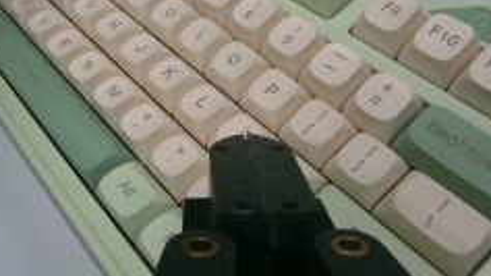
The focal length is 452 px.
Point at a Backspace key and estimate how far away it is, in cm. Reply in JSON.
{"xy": [475, 167], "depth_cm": 11.8}
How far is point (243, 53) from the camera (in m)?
0.16
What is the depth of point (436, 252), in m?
0.11
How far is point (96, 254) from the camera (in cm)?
14.0
